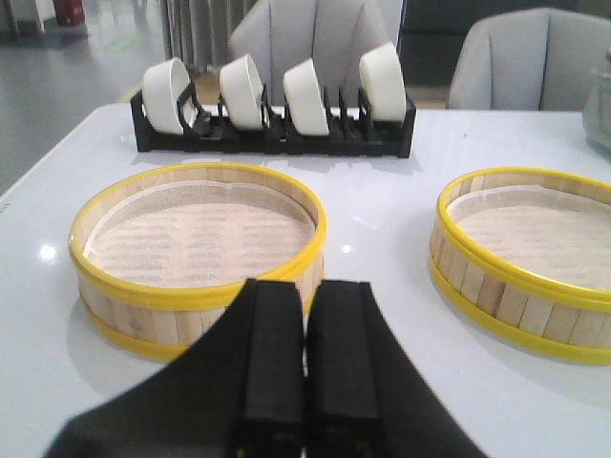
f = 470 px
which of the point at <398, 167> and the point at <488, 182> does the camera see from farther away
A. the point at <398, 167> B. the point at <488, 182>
A. the point at <398, 167>

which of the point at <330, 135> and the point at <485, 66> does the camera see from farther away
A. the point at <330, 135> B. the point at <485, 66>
B. the point at <485, 66>

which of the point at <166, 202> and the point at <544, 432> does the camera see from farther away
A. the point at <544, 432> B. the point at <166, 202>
B. the point at <166, 202>

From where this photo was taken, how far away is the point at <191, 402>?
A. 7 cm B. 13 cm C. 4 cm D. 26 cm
A. 7 cm

